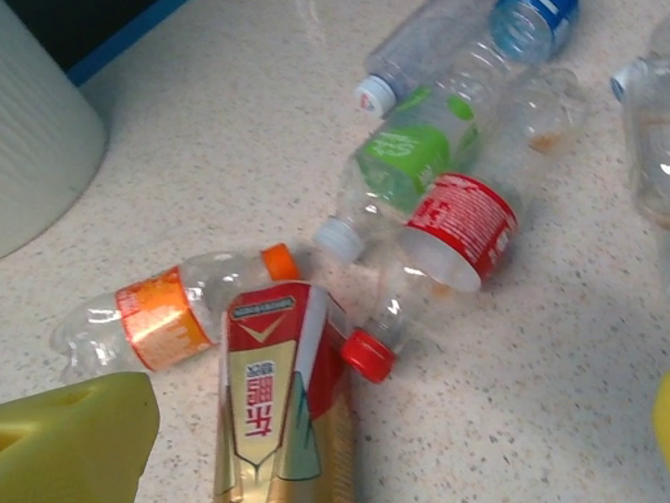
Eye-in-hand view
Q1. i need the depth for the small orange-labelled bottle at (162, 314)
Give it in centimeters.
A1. ~31 centimeters

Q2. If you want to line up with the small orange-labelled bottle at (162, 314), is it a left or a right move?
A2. left

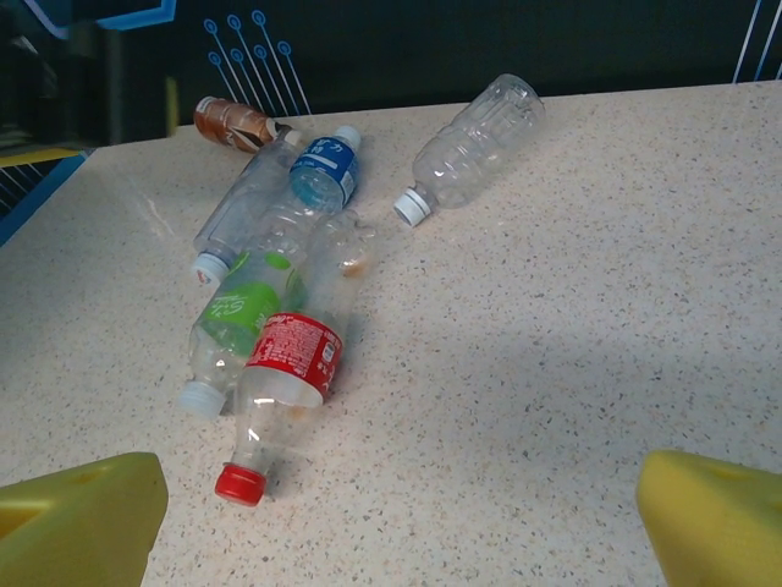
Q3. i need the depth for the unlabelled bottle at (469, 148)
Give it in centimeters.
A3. ~43 centimeters

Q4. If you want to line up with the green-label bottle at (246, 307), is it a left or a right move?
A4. left

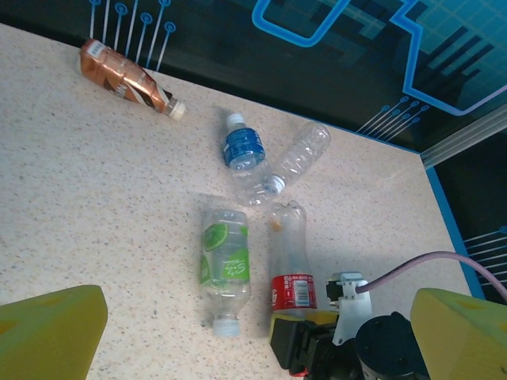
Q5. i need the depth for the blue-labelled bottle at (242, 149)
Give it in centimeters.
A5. ~49 centimeters

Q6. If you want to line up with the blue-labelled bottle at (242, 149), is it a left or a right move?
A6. left

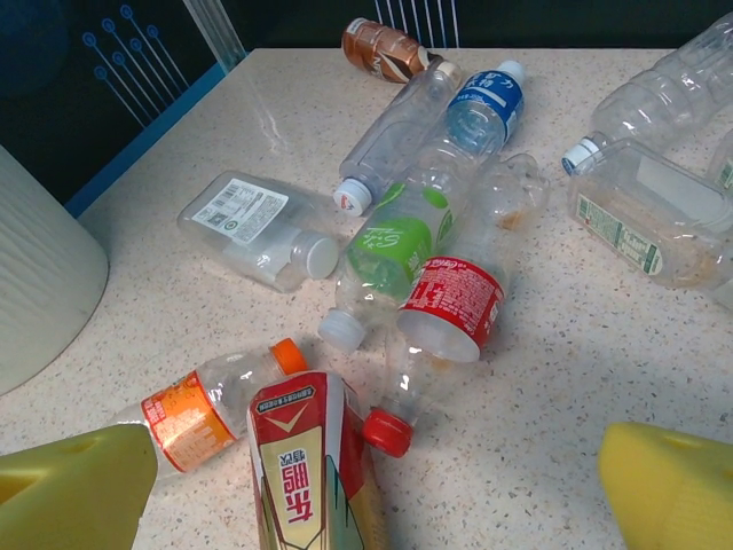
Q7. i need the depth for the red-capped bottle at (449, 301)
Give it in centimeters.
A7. ~28 centimeters

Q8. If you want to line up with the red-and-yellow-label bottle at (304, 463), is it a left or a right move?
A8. left

